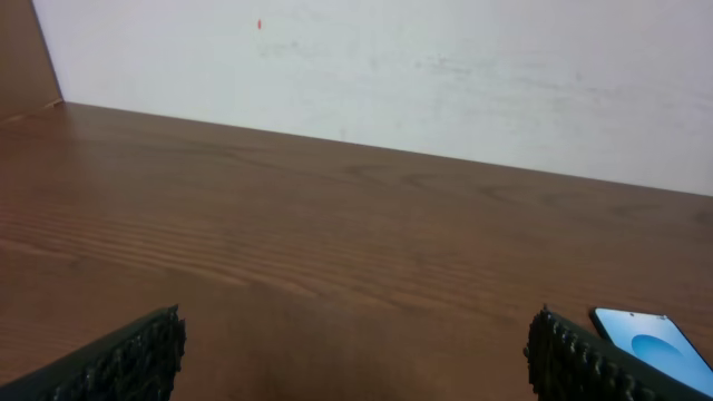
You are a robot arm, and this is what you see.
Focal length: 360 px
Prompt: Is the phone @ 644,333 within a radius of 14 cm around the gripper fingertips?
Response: No.

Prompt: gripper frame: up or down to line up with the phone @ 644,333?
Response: Down.

